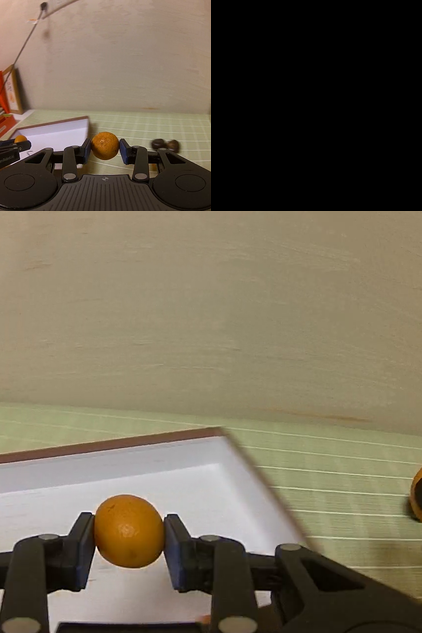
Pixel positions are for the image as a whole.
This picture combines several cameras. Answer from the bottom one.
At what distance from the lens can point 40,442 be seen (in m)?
0.403

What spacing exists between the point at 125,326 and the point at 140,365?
0.058m

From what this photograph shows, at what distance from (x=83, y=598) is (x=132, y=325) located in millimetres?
349

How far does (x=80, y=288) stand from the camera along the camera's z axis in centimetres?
44.2

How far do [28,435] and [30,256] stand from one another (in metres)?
0.247

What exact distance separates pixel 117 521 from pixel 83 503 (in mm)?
207

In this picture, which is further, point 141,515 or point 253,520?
point 253,520

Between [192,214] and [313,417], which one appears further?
[313,417]

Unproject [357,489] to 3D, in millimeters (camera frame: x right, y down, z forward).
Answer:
(162, 70, 373)

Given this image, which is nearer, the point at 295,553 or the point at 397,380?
the point at 295,553

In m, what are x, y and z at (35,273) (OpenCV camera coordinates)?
(-0.231, -0.208, 0.432)

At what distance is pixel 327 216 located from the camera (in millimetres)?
390

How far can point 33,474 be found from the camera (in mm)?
321

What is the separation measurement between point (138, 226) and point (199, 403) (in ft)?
0.833

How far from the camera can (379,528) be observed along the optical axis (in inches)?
12.53

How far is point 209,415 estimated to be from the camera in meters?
0.518

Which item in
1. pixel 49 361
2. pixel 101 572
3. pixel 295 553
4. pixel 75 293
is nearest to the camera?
pixel 295 553

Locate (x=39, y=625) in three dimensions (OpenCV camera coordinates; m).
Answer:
(-0.030, 0.038, 0.054)

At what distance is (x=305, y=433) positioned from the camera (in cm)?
47.0

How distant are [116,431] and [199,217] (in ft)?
0.939

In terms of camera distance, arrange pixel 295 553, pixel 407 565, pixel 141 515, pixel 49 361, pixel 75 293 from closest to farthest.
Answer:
1. pixel 295 553
2. pixel 141 515
3. pixel 407 565
4. pixel 75 293
5. pixel 49 361

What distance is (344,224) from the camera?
0.392 meters

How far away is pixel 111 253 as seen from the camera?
1.385ft
